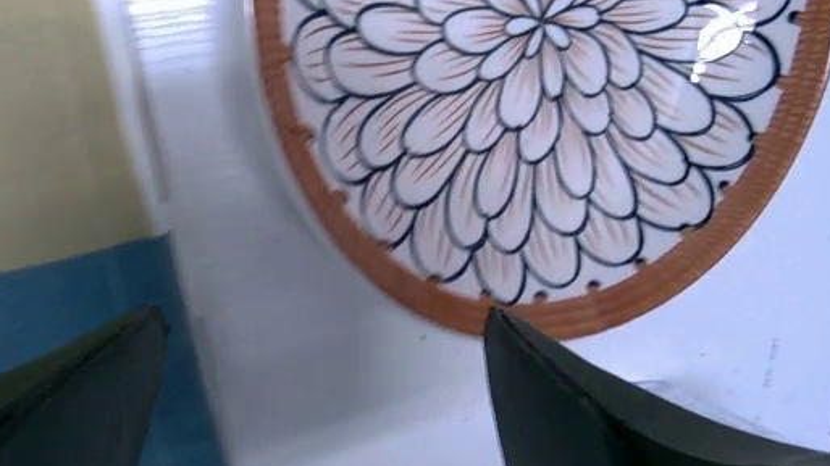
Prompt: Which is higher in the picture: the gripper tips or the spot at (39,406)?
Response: The gripper tips.

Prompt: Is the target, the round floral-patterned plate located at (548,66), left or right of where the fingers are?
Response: Right.

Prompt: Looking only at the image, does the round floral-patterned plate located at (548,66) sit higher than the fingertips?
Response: Yes.

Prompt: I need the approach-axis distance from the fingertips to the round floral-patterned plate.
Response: ~10.9 centimeters.

